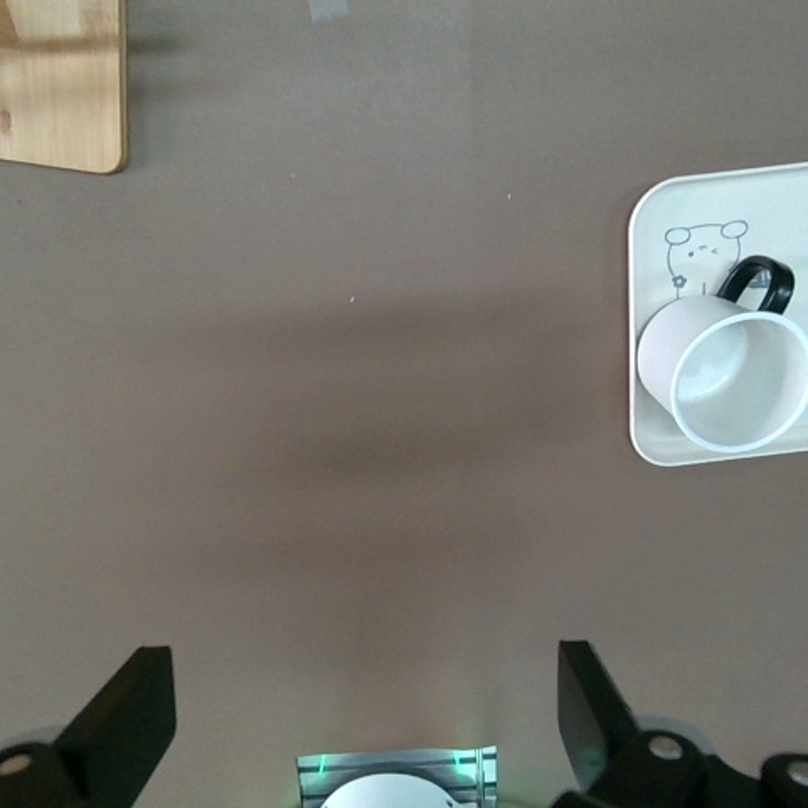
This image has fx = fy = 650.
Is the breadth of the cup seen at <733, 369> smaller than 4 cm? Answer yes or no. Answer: no
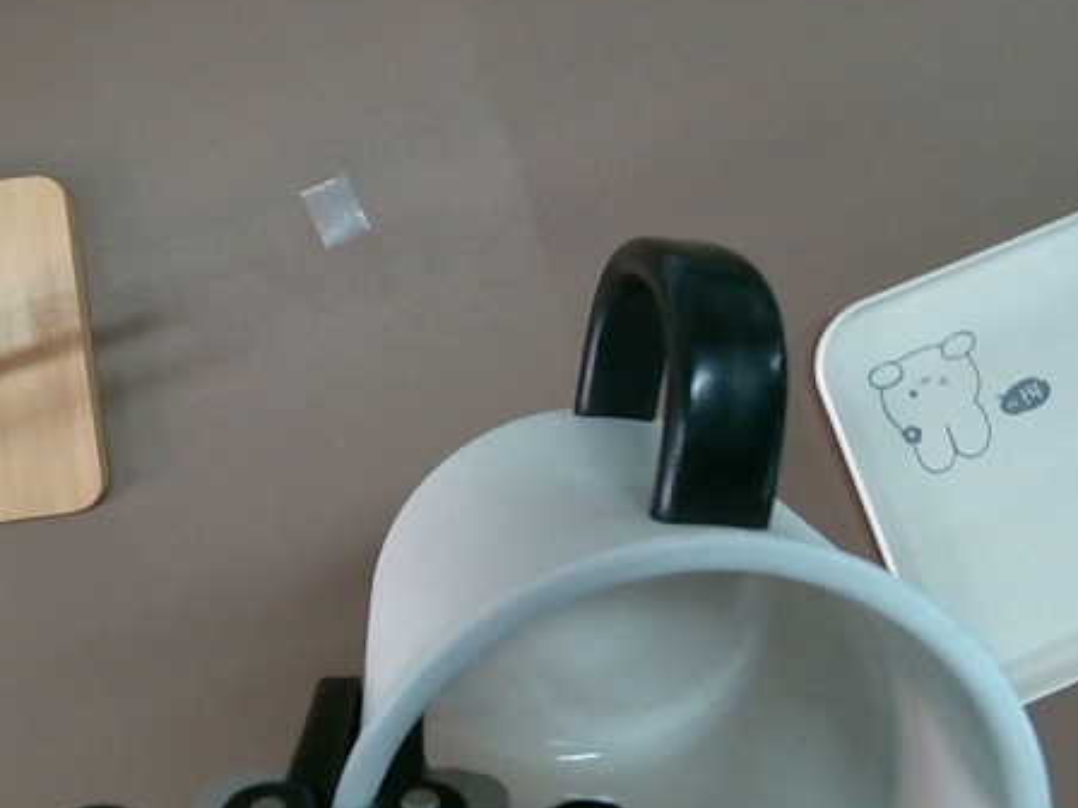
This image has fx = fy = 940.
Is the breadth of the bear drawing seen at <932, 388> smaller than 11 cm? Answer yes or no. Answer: yes
